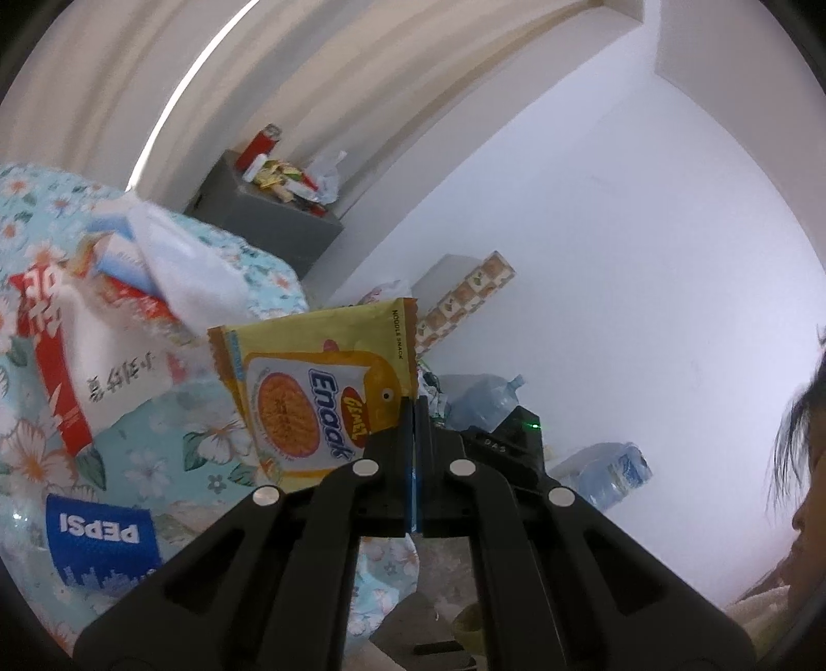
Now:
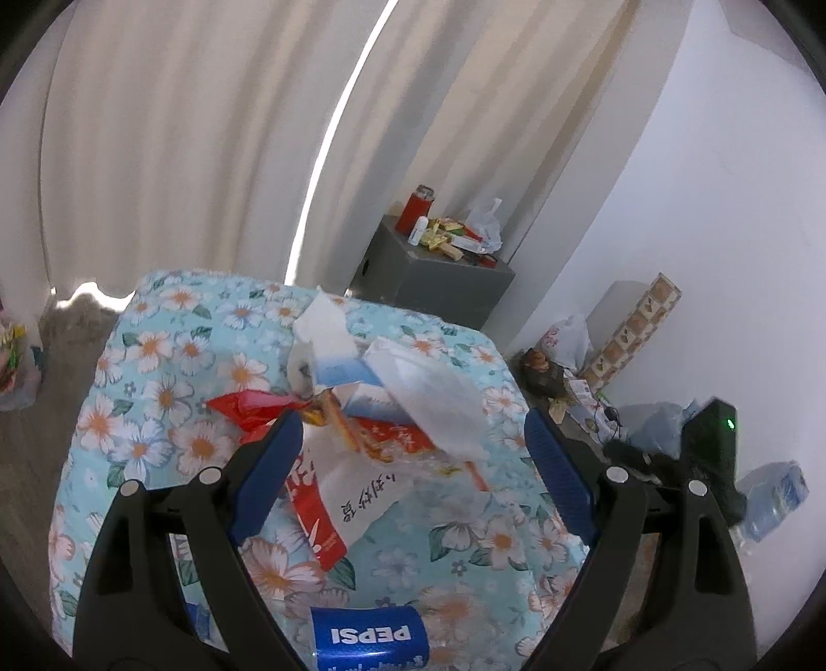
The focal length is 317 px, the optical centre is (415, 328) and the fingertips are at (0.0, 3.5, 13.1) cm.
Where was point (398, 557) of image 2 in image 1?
[150, 460]
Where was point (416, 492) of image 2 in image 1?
[175, 392]
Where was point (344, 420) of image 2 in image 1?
[96, 275]
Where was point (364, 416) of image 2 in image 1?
[116, 275]
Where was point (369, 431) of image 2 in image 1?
[117, 290]
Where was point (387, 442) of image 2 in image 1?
[126, 299]
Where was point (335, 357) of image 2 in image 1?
[106, 215]
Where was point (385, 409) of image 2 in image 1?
[134, 269]
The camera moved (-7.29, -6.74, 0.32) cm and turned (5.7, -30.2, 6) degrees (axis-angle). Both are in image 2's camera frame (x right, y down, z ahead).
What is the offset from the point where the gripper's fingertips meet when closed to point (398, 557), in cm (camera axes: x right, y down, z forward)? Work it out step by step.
Match in image 1: (150, 460)
Lens distortion: too large to triangulate
Depth ≈ 23.1 cm
Right of the camera ≈ -1.5 cm
Down from the camera ≈ 20.8 cm
Offset = (right, down, depth) − fingertips = (-1.5, 20.8, 23.1) − (0.0, 3.5, 13.1) = (-1.5, 17.3, 10.0) cm
Would the fingertips close on that exact spot? no
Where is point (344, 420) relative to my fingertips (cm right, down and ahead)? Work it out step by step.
Match in image 1: (96, 275)
Lens distortion: too large to triangulate
Depth ≈ 21.3 cm
Right of the camera ≈ -5.0 cm
Down from the camera ≈ 6.5 cm
Offset = (right, down, depth) − fingertips = (-5.0, 6.5, 21.3) − (0.0, 3.5, 13.1) = (-5.0, 3.0, 8.2) cm
Would the fingertips close on that exact spot? no
